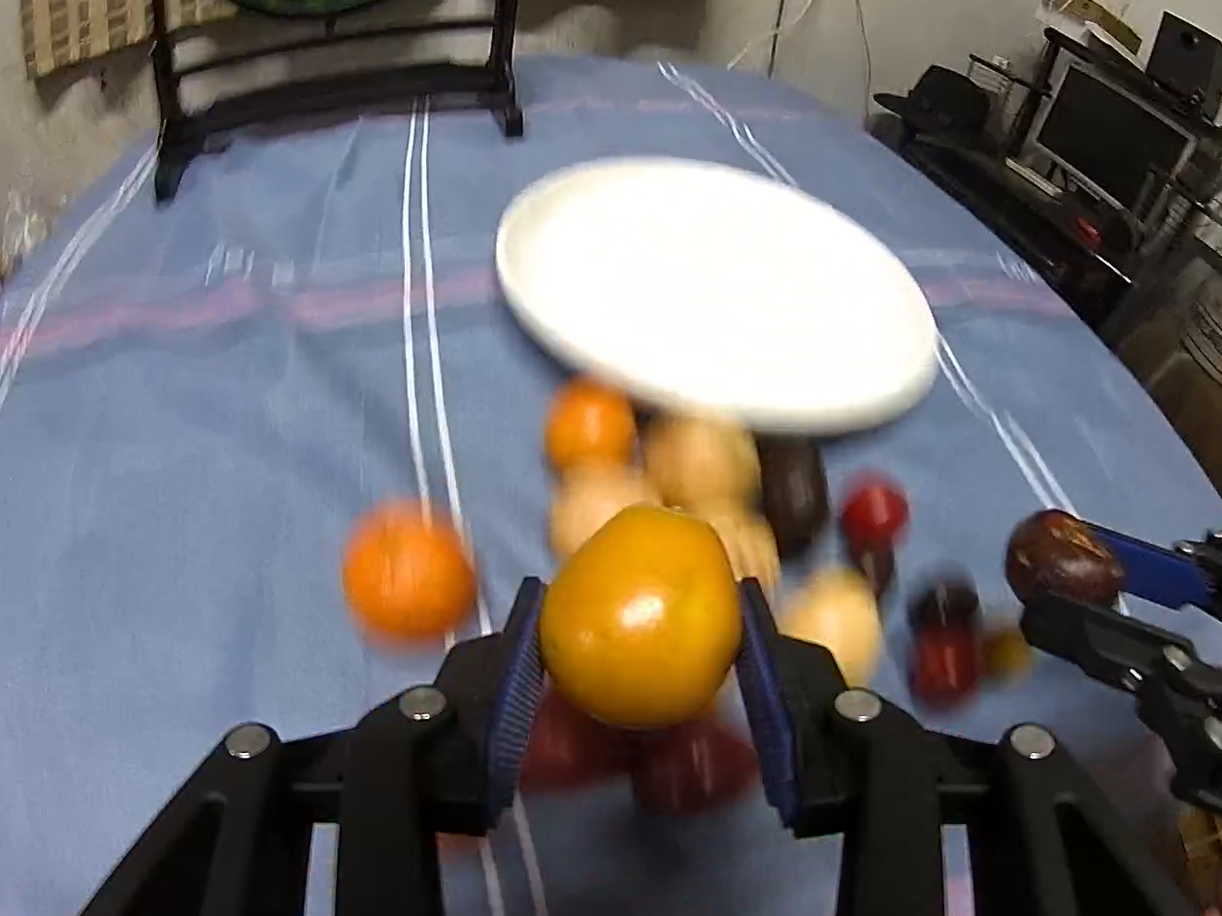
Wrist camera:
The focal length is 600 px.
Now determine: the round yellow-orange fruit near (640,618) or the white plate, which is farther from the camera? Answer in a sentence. The white plate is farther.
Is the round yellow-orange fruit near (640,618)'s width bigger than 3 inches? no
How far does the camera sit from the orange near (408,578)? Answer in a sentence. I'd say 7 inches.
